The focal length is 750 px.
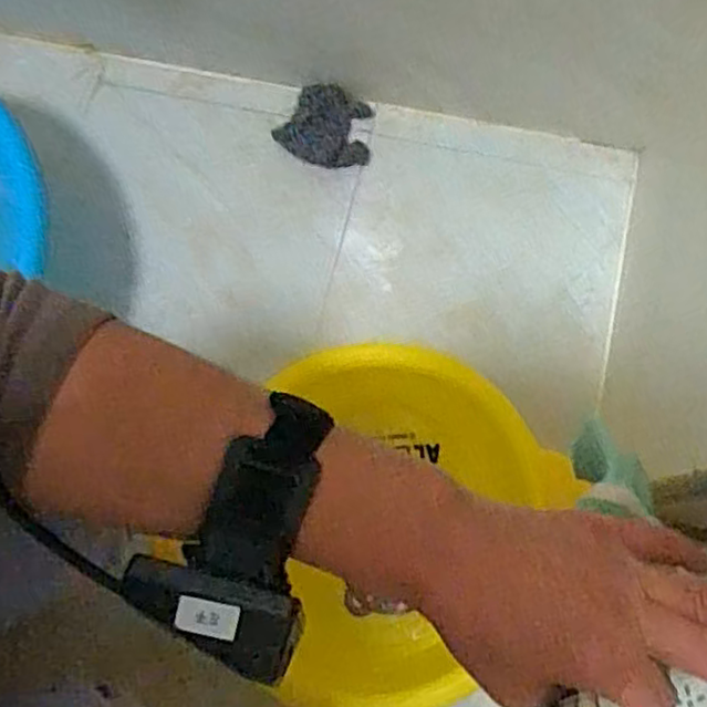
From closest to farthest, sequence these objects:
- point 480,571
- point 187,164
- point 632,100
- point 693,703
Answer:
point 480,571 → point 693,703 → point 632,100 → point 187,164

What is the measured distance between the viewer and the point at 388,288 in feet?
2.420

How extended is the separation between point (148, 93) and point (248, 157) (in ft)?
0.455

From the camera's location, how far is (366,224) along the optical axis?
753 mm

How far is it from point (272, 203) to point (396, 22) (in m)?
0.219

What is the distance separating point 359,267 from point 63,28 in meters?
0.408

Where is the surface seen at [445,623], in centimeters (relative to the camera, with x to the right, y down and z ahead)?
(3.7, 10.6, 30.1)

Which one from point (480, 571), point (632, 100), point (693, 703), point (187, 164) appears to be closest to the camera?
point (480, 571)

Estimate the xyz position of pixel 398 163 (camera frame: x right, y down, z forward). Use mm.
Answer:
(48, -200, 771)

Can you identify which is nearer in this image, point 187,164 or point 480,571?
point 480,571

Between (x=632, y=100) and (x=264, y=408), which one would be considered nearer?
(x=264, y=408)

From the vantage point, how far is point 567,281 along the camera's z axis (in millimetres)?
708

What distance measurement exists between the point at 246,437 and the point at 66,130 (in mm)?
647

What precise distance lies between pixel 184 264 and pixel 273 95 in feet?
0.671

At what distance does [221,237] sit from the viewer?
765mm

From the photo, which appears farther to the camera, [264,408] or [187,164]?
[187,164]

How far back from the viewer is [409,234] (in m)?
0.753

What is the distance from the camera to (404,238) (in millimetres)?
751

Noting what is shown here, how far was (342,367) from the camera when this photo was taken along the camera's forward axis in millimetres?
622

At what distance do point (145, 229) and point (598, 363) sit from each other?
0.471 metres

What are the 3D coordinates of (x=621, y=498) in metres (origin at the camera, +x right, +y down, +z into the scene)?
(0.125, 0.067, 0.345)

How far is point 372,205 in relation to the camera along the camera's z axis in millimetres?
759

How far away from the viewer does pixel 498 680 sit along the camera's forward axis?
301mm
